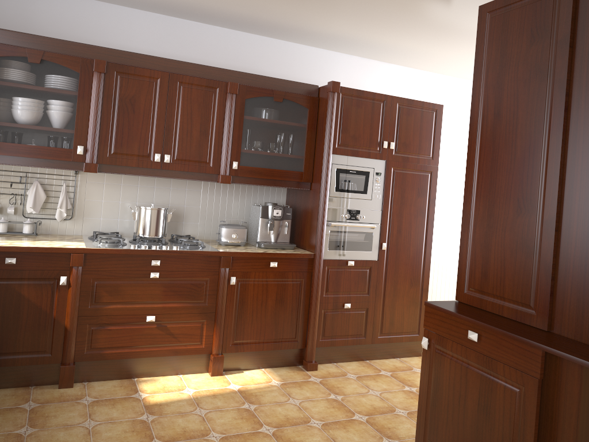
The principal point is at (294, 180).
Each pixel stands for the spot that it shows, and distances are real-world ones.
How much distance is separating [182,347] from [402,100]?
7.84 feet

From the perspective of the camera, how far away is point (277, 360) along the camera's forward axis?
11.7ft

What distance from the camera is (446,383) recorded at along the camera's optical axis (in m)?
2.17

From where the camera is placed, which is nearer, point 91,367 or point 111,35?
point 91,367

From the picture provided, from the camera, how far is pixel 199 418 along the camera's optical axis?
2.71 meters

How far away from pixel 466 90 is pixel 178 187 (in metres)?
2.92

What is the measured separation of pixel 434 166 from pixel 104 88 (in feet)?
8.24

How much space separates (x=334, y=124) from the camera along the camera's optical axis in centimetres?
361

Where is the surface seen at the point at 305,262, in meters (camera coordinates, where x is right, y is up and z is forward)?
(0.08, -0.58, 3.60)

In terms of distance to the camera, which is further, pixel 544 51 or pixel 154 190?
pixel 154 190

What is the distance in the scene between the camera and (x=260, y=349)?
3.48 metres

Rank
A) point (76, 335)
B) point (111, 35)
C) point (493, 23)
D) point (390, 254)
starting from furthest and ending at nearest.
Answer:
1. point (390, 254)
2. point (111, 35)
3. point (76, 335)
4. point (493, 23)

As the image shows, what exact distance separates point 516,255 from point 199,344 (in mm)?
2090

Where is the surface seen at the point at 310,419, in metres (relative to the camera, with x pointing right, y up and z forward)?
(0.09, -1.32, 2.80)

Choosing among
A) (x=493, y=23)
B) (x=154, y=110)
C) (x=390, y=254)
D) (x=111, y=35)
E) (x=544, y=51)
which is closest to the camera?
(x=544, y=51)

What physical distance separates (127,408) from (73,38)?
2.40m

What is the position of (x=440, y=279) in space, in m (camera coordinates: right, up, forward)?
(1.40, -0.95, 4.85)

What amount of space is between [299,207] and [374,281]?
31.4 inches

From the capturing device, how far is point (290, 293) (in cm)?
356

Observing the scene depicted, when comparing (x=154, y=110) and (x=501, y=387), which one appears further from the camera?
(x=154, y=110)

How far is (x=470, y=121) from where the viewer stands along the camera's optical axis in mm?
2406

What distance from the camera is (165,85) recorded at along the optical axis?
10.8 ft

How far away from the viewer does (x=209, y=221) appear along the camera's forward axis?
390 centimetres
